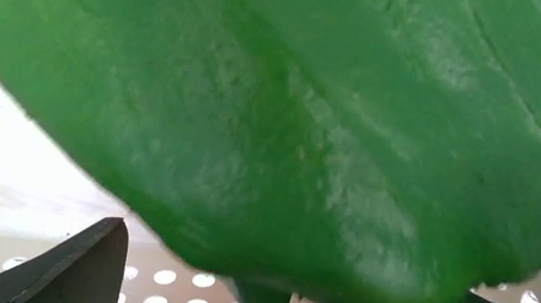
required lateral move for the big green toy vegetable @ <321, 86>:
Right
